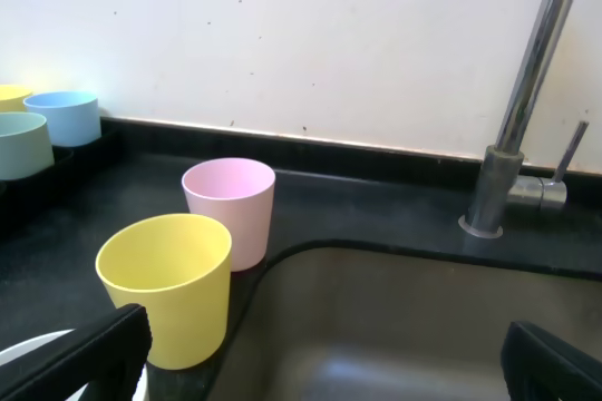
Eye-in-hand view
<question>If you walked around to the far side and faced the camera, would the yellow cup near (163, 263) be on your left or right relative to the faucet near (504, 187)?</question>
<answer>Right.</answer>
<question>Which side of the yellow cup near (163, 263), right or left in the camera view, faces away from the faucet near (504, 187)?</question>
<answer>Left.</answer>
